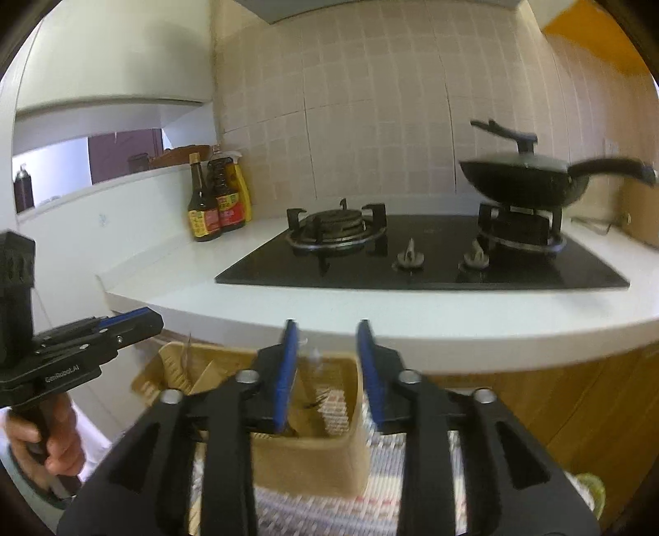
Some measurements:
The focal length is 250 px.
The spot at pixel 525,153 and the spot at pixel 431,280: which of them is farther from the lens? spot at pixel 525,153
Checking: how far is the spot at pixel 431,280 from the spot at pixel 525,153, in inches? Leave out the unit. 14.6
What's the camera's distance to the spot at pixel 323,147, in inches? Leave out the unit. 29.1
